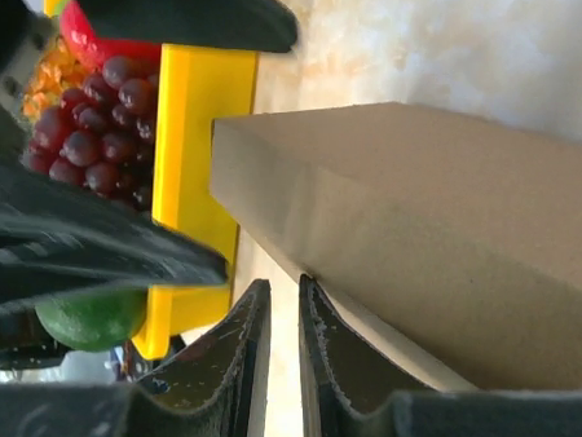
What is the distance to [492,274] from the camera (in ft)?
0.295

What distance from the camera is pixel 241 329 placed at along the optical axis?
103 mm

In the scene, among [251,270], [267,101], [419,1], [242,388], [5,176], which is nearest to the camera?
[242,388]

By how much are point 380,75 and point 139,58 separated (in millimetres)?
159

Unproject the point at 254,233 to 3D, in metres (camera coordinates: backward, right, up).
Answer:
(-0.159, -0.011, -0.005)

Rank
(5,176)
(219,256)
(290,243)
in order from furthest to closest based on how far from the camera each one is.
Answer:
1. (290,243)
2. (219,256)
3. (5,176)

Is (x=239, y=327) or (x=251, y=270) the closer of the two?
(x=239, y=327)

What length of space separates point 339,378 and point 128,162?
0.892ft

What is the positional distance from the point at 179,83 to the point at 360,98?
0.099m

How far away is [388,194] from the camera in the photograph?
4.34 inches

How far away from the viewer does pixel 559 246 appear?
0.090 meters

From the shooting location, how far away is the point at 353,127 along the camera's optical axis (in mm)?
165

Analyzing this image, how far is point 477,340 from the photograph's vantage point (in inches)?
3.71

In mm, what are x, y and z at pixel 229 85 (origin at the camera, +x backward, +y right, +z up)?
(-300, -36, 78)

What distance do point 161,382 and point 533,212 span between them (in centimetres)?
7.9

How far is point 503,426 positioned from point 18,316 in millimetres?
500

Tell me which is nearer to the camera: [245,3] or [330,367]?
[330,367]

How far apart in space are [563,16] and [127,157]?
24.6 centimetres

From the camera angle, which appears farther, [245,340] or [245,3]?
[245,3]

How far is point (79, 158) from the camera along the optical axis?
304 millimetres

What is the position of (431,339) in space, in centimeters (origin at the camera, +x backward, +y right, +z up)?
(-10.4, 2.9, -2.5)

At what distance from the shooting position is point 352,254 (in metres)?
0.121

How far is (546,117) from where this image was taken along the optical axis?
163 mm
